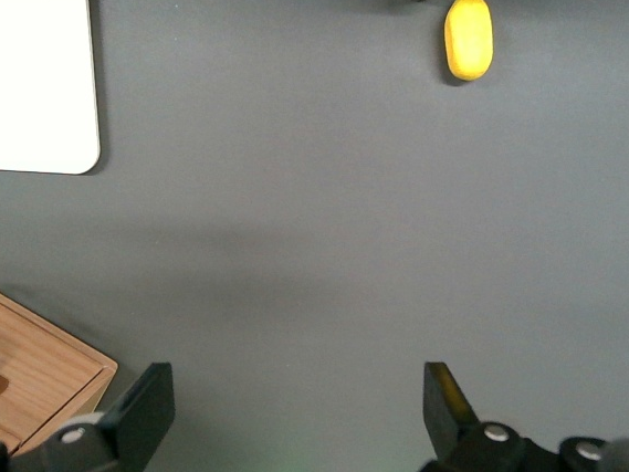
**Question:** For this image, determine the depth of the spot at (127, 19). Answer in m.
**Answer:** It's 0.493 metres away.

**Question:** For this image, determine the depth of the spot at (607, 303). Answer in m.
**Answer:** It's 0.544 metres away.

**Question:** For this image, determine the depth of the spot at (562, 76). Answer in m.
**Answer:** It's 0.477 metres away.

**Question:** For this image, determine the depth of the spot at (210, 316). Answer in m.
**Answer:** It's 0.585 metres away.

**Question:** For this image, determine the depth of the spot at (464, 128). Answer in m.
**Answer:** It's 0.499 metres away.

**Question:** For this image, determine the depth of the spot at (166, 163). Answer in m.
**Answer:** It's 0.534 metres away.

